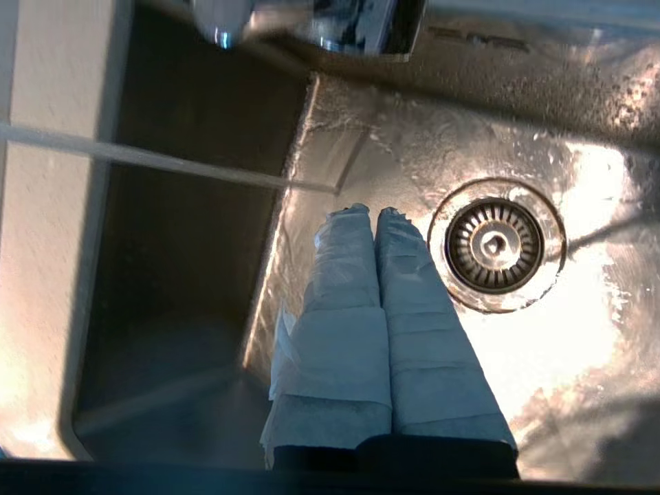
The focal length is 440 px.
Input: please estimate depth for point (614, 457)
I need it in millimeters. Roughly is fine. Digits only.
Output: 348
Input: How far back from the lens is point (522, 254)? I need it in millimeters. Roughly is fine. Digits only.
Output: 380
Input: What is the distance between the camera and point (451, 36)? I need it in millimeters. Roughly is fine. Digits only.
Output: 223
